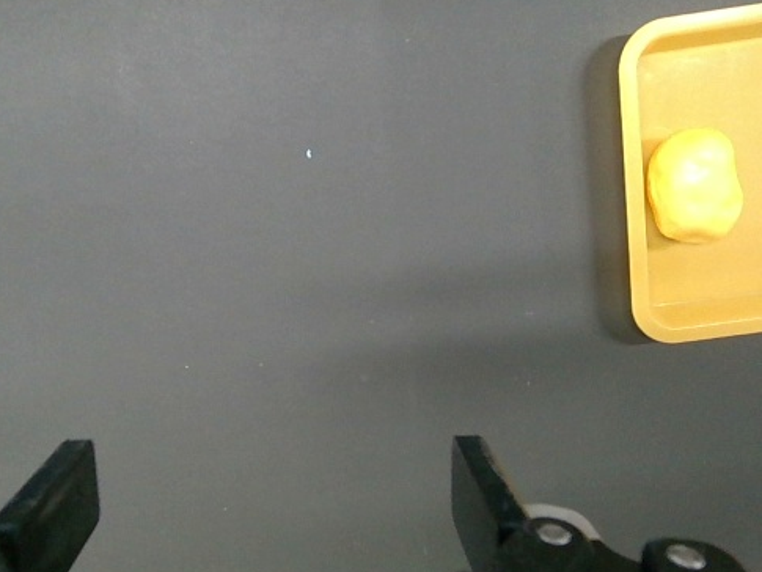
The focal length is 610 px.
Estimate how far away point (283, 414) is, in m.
0.548
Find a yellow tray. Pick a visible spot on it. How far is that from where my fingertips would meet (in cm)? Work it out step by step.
Where the fingertips would meet: pixel (276, 477), depth ≈ 16.4 cm
Yellow tray: pixel (729, 71), depth ≈ 49.0 cm
Forward = object depth − fingertip depth = 49.0 − 16.4 = 32.6 cm
Right of the fingertips ≈ 34.8 cm
Down from the fingertips ≈ -20.5 cm
Total distance = √(forward² + right² + down²) = √(32.6² + 34.8² + (-20.5)²) = 51.9 cm
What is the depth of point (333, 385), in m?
0.543
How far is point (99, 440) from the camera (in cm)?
55.6
